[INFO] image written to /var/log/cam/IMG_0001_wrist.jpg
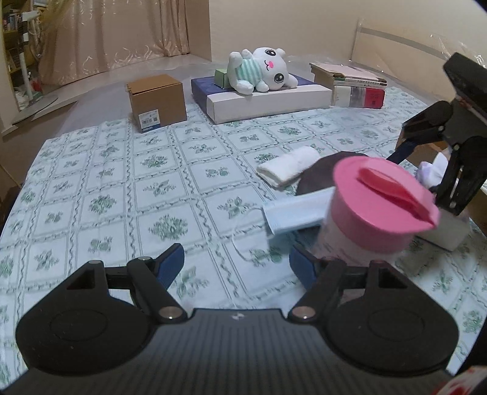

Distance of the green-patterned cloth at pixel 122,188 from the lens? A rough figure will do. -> 352 mm.
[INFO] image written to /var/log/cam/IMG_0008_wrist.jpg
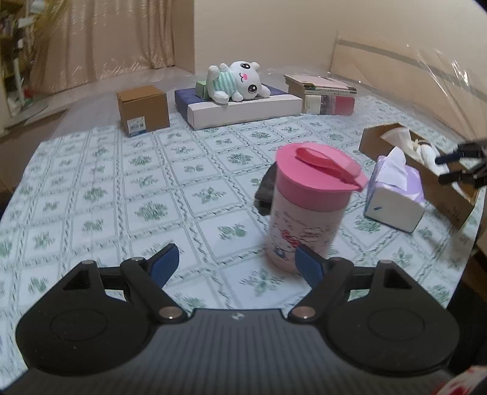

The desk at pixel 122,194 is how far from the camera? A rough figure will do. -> 368 mm.
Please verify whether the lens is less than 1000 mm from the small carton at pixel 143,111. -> Yes.
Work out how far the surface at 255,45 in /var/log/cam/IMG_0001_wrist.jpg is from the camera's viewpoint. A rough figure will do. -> 1245 mm.
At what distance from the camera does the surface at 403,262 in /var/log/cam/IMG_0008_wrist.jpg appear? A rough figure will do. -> 265 mm.
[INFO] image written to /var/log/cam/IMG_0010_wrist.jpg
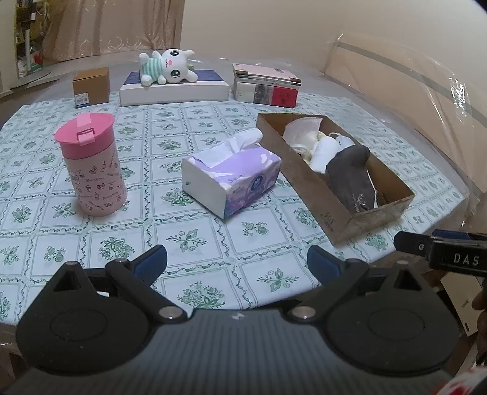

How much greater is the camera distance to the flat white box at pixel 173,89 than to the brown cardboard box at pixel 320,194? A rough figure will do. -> 300 mm.
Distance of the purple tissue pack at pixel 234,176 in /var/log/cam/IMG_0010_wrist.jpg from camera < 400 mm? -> Yes.
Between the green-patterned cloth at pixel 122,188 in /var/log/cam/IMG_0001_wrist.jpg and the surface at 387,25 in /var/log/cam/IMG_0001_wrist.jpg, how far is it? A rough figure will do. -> 1976 mm.
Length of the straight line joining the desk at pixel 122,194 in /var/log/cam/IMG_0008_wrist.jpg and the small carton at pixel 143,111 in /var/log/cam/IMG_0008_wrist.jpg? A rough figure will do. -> 284 mm.
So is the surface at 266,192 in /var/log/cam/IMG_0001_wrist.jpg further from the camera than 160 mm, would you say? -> Yes.
